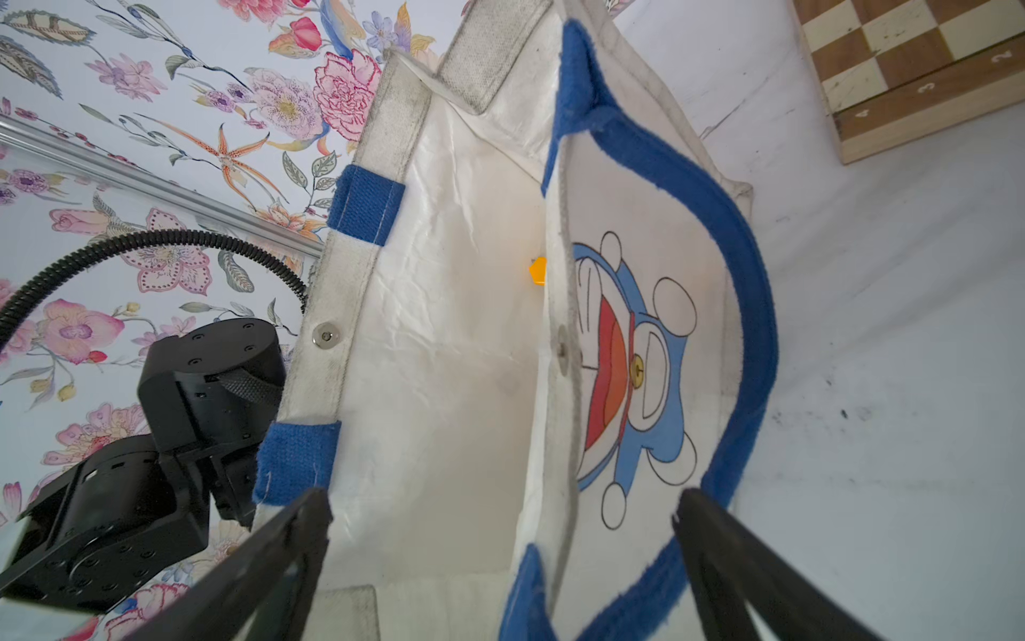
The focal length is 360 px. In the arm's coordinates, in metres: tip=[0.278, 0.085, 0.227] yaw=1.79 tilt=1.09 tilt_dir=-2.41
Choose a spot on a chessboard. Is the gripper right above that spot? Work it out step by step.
Chessboard: pixel (920, 65)
Spot straight below the gripper: (537, 509)
Offset right in the picture ≈ 0.155 m
Offset up in the picture ≈ 0.210 m
Picture right, in the arm's axes = (cos(yaw), sin(yaw)) = (cos(1.79), sin(1.79)) = (-0.217, 0.976)
Picture up, in the arm's axes = (-sin(yaw), cos(yaw)) = (-0.976, -0.217)
Move = offset right × picture right + offset up × picture up = 0.155 × (-0.217, 0.976) + 0.210 × (-0.976, -0.217) = (-0.239, 0.106) m
New position = tip + move = (0.278, 0.085) + (-0.239, 0.106) = (0.039, 0.191) m
Distance to move = √((-0.239)² + 0.106²) = 0.261 m
Lined up (within 0.02 m)? 0.261 ≥ 0.02, so no
